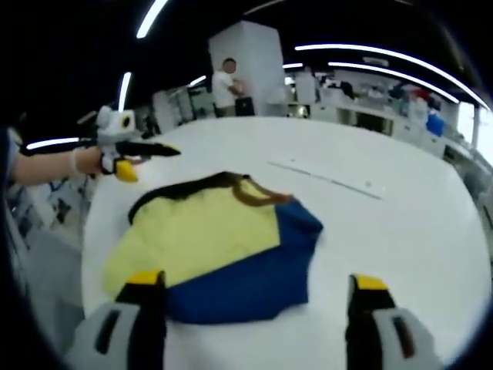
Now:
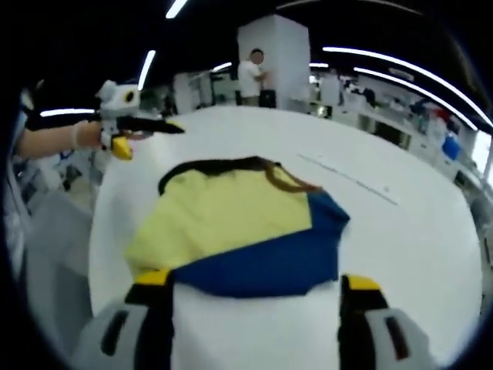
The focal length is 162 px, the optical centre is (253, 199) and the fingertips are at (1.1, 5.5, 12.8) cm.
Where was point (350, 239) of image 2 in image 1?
[326, 248]
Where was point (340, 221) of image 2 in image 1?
[311, 232]
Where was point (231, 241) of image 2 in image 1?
[196, 267]
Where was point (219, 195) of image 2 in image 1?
[186, 220]
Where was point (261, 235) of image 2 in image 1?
[226, 259]
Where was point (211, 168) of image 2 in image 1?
[176, 192]
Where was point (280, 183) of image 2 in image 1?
[246, 197]
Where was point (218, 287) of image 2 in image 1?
[187, 316]
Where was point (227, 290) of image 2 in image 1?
[196, 319]
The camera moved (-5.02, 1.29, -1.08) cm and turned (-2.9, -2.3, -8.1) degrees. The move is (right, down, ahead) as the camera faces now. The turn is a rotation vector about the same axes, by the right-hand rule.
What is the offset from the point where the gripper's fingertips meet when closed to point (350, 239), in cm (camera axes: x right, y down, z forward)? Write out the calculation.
Match in image 1: (326, 248)
Lens distortion: too large to triangulate
Depth ~ 20.9 cm
Right of the camera ~ 14.7 cm
Down from the camera ~ 6.1 cm
From the fingertips = (right, down, depth) - fingertips = (14.7, 6.1, 20.9) - (1.1, 5.5, 12.8) = (13.6, 0.6, 8.1) cm
Between the fingers? no
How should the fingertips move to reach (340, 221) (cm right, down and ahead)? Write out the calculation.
Match in image 1: (311, 232)
Lens distortion: too large to triangulate
Depth ~ 22.5 cm
Right of the camera ~ 13.5 cm
Down from the camera ~ 3.5 cm
From the fingertips = (right, down, depth) - fingertips = (13.5, 3.5, 22.5) - (1.1, 5.5, 12.8) = (12.4, -2.0, 9.7) cm
Between the fingers? no
